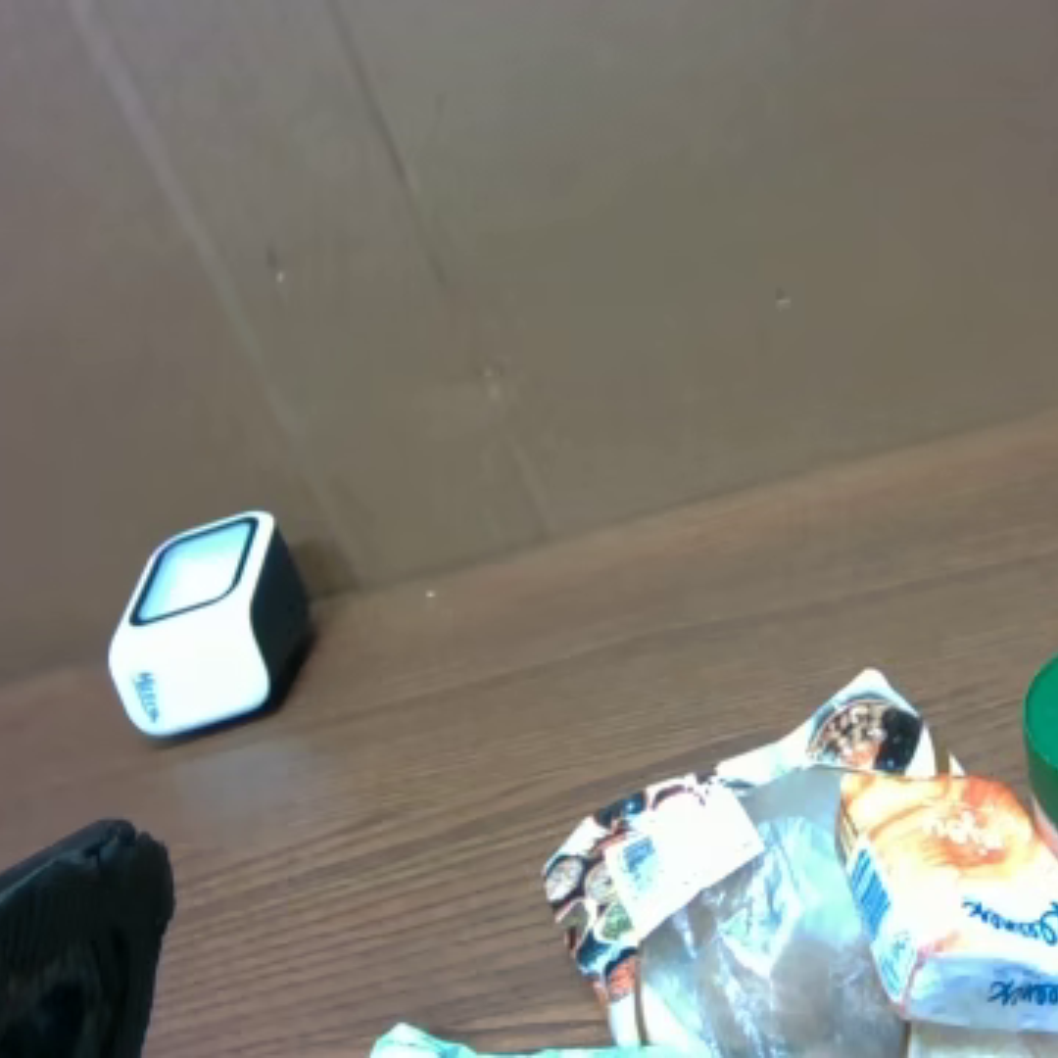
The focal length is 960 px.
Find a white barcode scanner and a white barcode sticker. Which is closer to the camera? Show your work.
White barcode scanner: pixel (210, 645), depth ≈ 54.3 cm
White barcode sticker: pixel (695, 839), depth ≈ 31.1 cm
Depths: 31.1 < 54.3
Closer: white barcode sticker
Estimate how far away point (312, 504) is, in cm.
67.1
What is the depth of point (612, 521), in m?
0.657
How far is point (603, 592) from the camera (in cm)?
56.9
